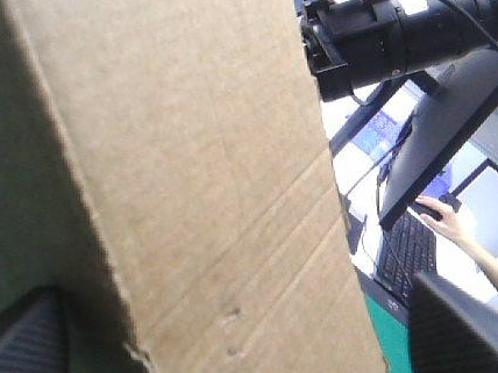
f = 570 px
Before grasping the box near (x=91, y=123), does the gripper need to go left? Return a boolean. True
